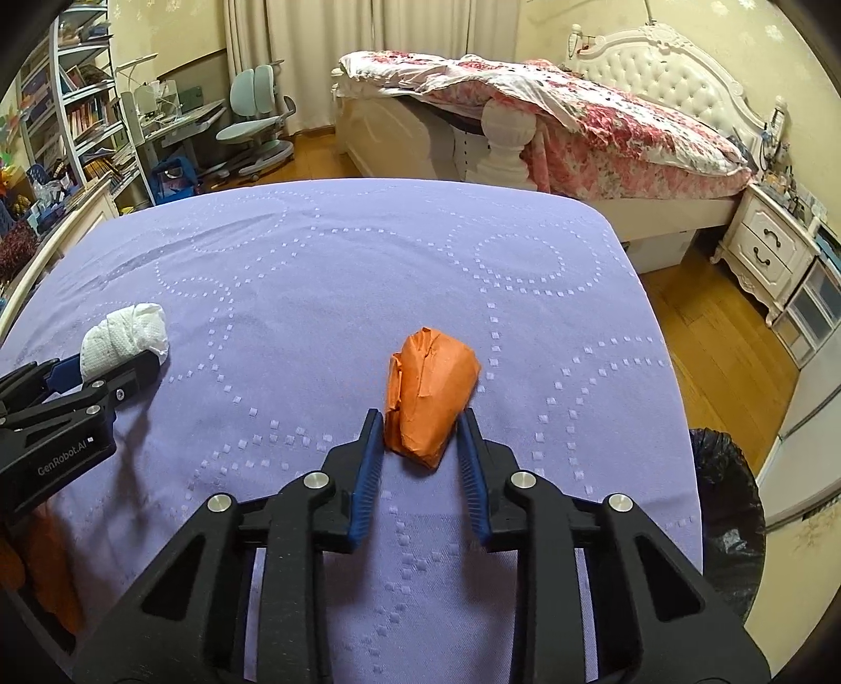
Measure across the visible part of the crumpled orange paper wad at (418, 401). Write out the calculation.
Physical span ~ 5.2 cm
Edge pixels: (394, 452), (451, 336)
Span in the image = sqrt((451 - 394)**2 + (452 - 336)**2) = 129 px
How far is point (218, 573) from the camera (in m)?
0.043
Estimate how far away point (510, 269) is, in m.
0.185
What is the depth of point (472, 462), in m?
0.090
